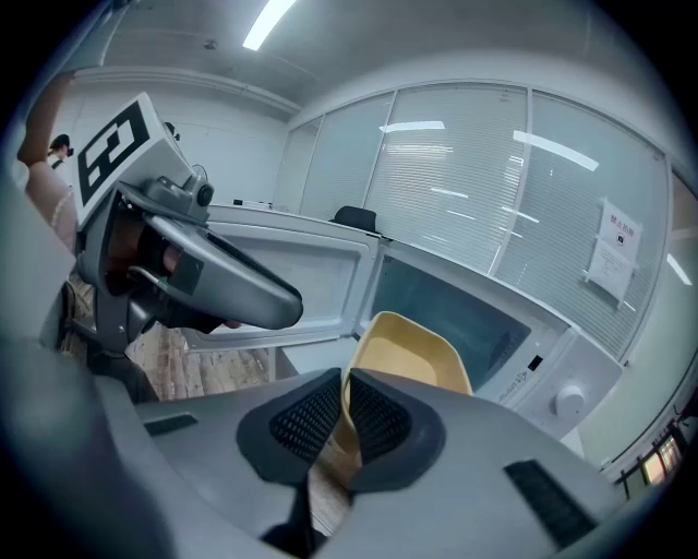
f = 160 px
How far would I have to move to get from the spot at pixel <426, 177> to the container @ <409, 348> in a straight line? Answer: ~120.6 centimetres
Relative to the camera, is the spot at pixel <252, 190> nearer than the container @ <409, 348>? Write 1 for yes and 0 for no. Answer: 0
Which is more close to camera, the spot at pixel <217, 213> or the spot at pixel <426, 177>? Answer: the spot at pixel <217, 213>
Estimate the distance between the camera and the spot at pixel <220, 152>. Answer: ~176.8 centimetres
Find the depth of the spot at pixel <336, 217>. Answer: ~129.0 centimetres
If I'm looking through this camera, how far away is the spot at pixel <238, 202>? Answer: ~176.9 centimetres
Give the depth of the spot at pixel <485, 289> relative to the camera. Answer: ~19.3 centimetres
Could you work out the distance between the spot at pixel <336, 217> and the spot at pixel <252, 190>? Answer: ~215.8 centimetres
